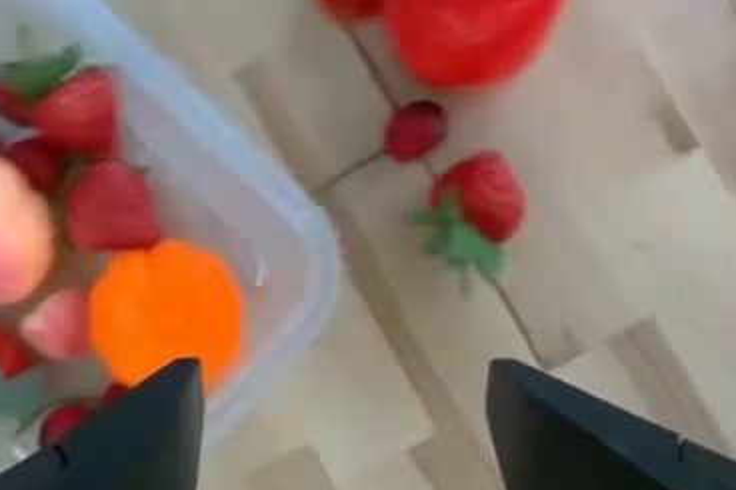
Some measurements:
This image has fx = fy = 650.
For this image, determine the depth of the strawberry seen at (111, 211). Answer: It's roughly 220 mm from the lens.
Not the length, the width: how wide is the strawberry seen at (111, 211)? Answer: Probably around 30 mm.
